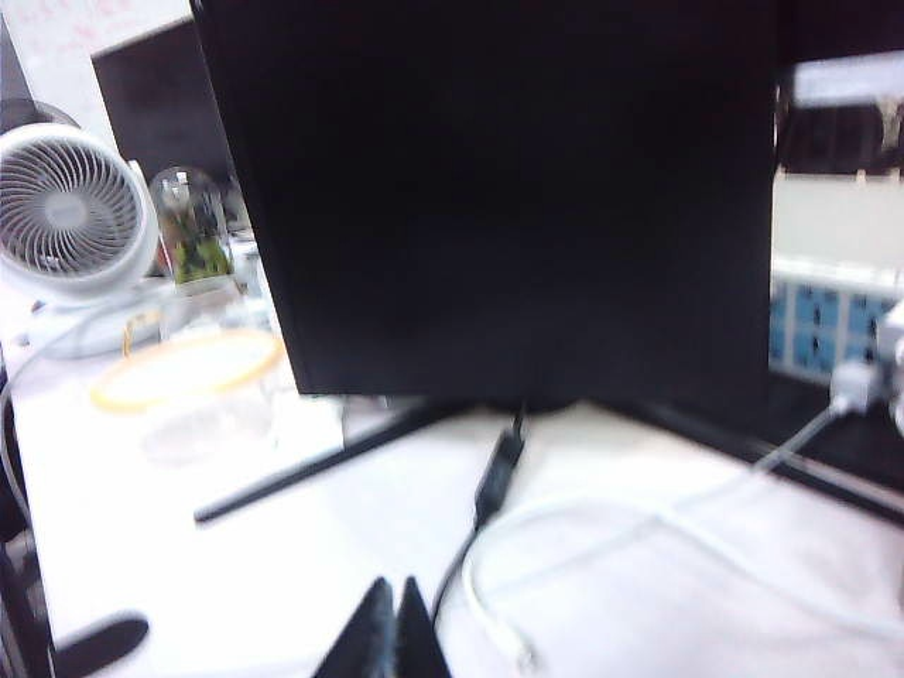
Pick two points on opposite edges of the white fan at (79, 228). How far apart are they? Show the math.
Physical span ≈ 29.1 cm
Edge pixels: (79, 130), (79, 355)
Span in pixels = 355 - 130 = 225 px
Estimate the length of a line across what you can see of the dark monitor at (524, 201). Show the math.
Physical span ≈ 35.0 cm
Edge pixels: (247, 201), (770, 201)
Span in pixels = 770 - 247 = 523 px
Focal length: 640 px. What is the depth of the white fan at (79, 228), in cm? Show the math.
Depth = focal length · physical span / span in pixels = 640 · 29.1 / 225 = 82.8 cm
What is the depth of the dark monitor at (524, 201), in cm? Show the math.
Depth = focal length · physical span / span in pixels = 640 · 35.0 / 523 = 42.8 cm
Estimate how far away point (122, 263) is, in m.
0.880
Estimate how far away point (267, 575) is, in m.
0.409
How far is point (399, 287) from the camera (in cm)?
47.1
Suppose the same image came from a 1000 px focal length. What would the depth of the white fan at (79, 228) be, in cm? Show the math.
Depth = focal length · physical span / span in pixels = 1000 · 29.1 / 225 = 129.3 cm
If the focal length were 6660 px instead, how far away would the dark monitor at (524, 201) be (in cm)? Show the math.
Depth = focal length · physical span / span in pixels = 6660 · 35.0 / 523 = 445.7 cm
